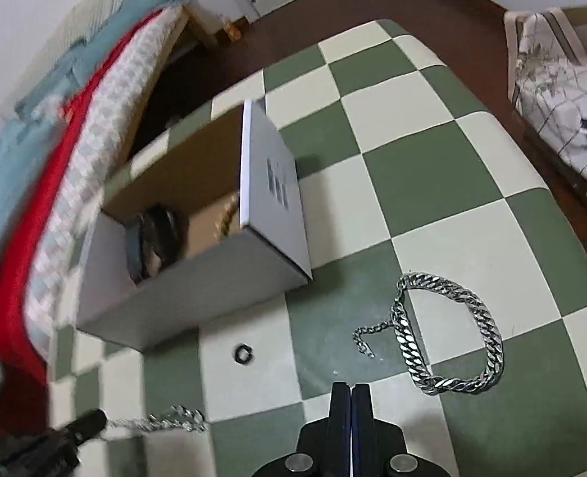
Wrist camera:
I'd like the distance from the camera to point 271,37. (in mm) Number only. 1646
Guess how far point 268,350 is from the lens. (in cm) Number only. 21.2
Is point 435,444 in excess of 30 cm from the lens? no
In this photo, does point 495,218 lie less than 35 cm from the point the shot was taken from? yes
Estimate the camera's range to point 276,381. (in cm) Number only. 19.9
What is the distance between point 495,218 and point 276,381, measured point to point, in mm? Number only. 166
